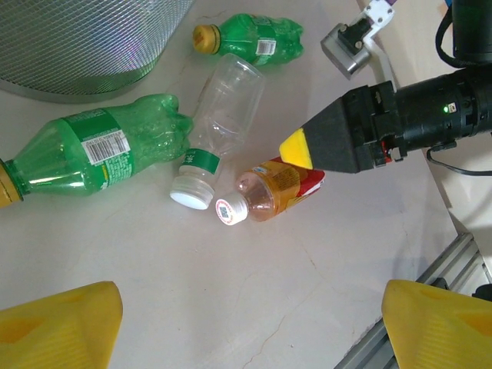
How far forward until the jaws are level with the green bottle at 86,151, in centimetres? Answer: Approximately 13.0 cm.
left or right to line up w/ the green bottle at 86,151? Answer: Easy: left.
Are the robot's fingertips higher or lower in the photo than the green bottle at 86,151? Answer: In the photo, the robot's fingertips appear lower than the green bottle at 86,151.
